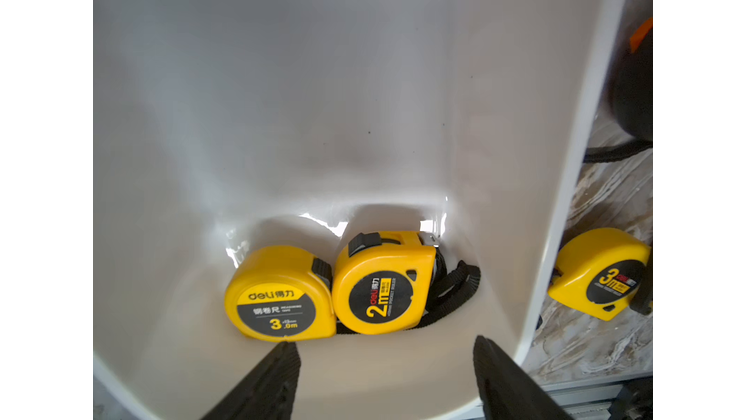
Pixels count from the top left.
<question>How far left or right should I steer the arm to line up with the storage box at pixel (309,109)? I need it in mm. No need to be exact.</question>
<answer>Left by 37 mm.</answer>
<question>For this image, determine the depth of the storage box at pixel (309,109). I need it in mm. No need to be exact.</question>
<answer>112 mm.</answer>
